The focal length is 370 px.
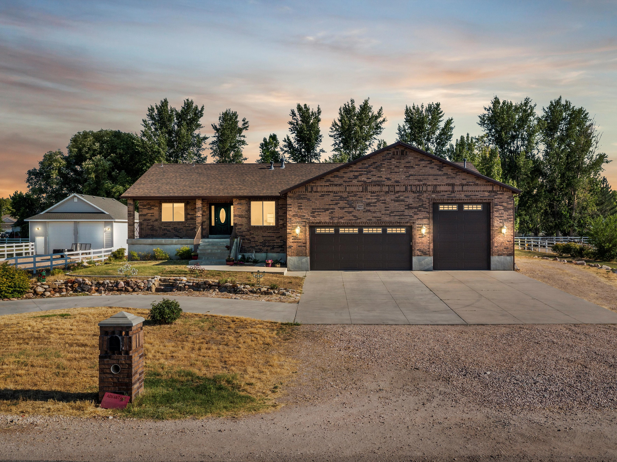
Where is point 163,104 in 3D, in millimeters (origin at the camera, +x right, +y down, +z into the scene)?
(-19827, -17396, 51674)

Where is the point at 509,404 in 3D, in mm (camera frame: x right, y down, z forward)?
(3508, 3040, 6380)

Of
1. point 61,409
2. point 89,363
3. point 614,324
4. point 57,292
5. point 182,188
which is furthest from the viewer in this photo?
point 182,188

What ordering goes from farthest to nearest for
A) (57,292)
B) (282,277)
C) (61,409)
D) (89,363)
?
(282,277) → (57,292) → (89,363) → (61,409)

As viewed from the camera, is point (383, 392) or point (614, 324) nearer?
point (383, 392)

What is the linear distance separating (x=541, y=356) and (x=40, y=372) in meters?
11.0

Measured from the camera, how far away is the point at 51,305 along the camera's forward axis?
14.1 metres

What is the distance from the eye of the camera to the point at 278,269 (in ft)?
74.7

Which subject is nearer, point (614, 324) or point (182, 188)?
point (614, 324)

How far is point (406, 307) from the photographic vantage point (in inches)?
545

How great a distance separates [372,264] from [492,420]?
1691 cm

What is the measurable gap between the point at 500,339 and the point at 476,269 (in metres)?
13.4

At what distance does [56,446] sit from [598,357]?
10.9m

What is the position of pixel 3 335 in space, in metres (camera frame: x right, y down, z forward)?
(-8.16, 2.81, 10.26)

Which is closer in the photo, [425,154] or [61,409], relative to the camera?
[61,409]

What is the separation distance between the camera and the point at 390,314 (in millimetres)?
12786

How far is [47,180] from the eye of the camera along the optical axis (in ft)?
162

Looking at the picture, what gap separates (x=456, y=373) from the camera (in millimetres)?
7765

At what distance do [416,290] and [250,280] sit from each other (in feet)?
25.7

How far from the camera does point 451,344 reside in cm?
959

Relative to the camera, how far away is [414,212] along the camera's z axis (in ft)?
73.8

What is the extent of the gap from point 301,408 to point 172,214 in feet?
76.2

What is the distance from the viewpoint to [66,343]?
31.4ft
